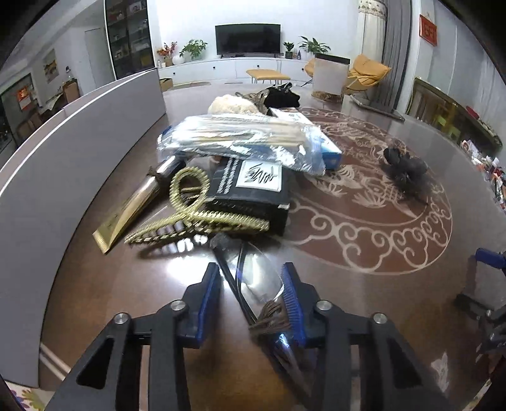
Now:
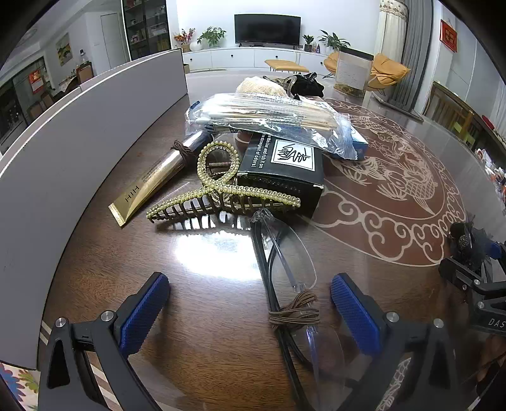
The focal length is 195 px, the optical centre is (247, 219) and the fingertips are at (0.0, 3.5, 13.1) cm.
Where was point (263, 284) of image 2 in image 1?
[237, 302]
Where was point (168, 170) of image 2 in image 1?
[145, 196]
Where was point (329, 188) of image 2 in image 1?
[301, 204]
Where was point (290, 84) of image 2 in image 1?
[263, 98]
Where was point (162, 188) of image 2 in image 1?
[141, 213]
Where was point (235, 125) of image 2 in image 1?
[203, 149]
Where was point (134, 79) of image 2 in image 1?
[115, 102]
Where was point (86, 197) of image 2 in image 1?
[71, 226]
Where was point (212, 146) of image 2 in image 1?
[182, 173]
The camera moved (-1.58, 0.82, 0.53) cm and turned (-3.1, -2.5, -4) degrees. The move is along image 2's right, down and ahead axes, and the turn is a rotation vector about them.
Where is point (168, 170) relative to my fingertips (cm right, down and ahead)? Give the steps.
In image 1: (145, 196)
Lens distortion: too large to triangulate
Estimated depth ≈ 15.9 cm
Right of the camera ≈ -7.0 cm
Down from the camera ≈ -4.3 cm
From the fingertips = (right, down, depth) − fingertips = (-7.0, -4.3, 15.9) − (0.0, 3.5, 13.1) = (-7.0, -7.8, 2.8) cm
If I closed now, would that point be between the fingertips? no
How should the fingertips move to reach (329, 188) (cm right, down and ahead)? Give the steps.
In image 1: (301, 204)
Lens distortion: too large to triangulate
Estimated depth ≈ 16.2 cm
Right of the camera ≈ 7.3 cm
Down from the camera ≈ -2.7 cm
From the fingertips = (right, down, depth) − fingertips = (7.3, -2.7, 16.2) − (0.0, 3.5, 13.1) = (7.3, -6.2, 3.1) cm
If I closed now, would that point be between the fingertips? no
